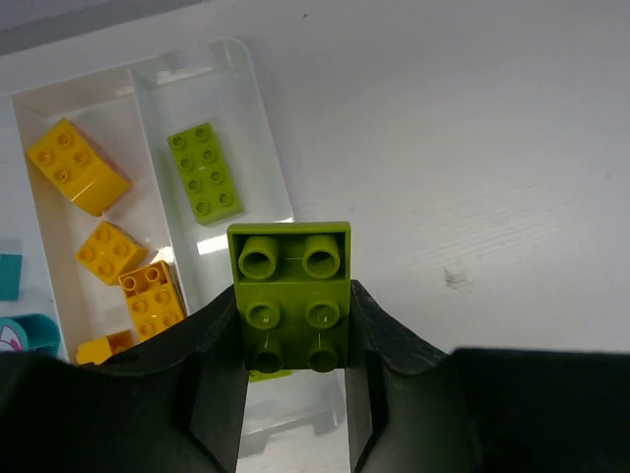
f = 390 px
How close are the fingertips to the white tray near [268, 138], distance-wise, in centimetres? about 16.0 cm
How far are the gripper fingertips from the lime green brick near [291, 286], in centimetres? about 3.7 cm
